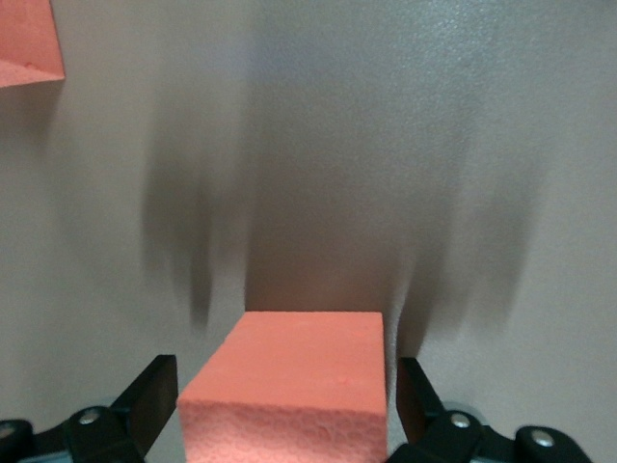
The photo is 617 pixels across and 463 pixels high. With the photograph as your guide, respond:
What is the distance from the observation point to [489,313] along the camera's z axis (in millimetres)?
147

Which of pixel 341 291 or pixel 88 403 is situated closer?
pixel 341 291

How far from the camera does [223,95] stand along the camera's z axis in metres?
0.147

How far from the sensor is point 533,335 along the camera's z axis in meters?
0.145

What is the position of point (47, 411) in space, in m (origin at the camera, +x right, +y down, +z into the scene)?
(-0.142, 0.094, 0.199)

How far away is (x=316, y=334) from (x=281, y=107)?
87mm

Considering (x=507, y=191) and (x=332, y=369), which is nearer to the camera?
(x=332, y=369)

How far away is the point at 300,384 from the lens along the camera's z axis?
109 mm

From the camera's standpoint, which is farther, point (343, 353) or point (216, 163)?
point (216, 163)

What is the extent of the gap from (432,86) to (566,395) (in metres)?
0.132

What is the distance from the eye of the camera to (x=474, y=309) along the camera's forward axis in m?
0.147

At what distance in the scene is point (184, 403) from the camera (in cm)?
10.5

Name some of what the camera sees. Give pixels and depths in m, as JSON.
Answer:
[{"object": "orange block", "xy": [290, 387], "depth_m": 0.107}]

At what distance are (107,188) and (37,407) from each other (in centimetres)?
13.2

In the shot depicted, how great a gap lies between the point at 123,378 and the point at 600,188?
0.221 meters

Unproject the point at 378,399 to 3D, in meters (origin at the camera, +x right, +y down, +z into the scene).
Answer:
(0.018, 0.044, 0.101)

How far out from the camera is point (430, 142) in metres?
0.137

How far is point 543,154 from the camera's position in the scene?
131 millimetres
